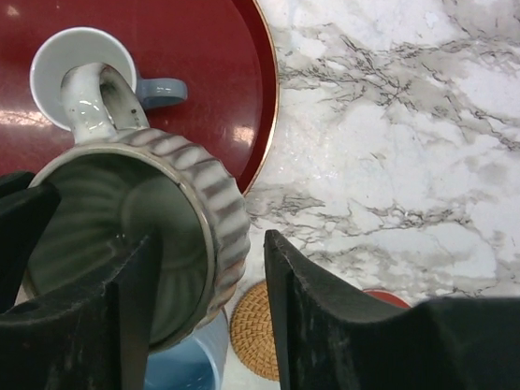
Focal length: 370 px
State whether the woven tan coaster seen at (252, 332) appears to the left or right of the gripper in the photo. right
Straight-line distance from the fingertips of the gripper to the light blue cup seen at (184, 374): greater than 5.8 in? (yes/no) yes
